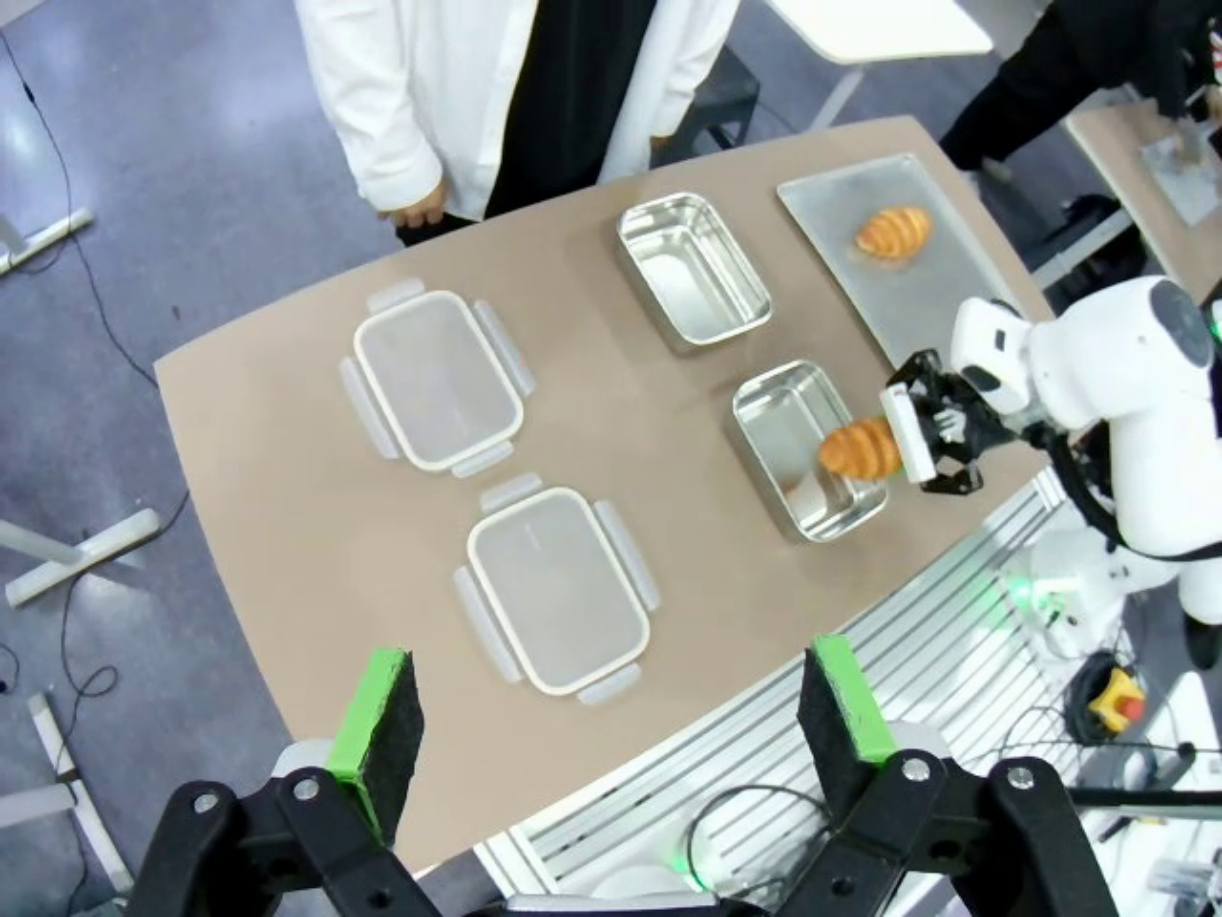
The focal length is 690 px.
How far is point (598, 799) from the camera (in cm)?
74.4
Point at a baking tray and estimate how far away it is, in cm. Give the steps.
Location: (701, 291)
Edges: (657, 202), (725, 338)
Span in the image = √((725 - 657)² + (338 - 202)²) = 152 px
Actual span ≈ 18.2 cm
Depth = focal length × actual span / span in the image = 690 × 18.2 / 152 = 82.6 cm
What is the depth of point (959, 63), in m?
2.558
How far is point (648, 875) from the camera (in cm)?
71.1
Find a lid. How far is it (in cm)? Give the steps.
Location: (440, 383)
Edges: (381, 407), (491, 350)
Span in the image = √((491 - 381)² + (407 - 350)²) = 124 px
Actual span ≈ 13.0 cm
Depth = focal length × actual span / span in the image = 690 × 13.0 / 124 = 72.3 cm
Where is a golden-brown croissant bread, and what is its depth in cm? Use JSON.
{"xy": [892, 234], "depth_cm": 85.5}
